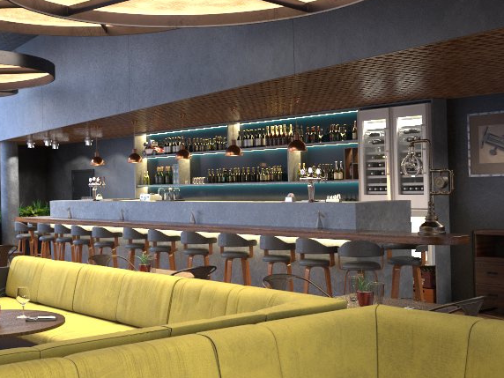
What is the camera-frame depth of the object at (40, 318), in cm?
526.0
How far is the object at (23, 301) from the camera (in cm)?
538.5
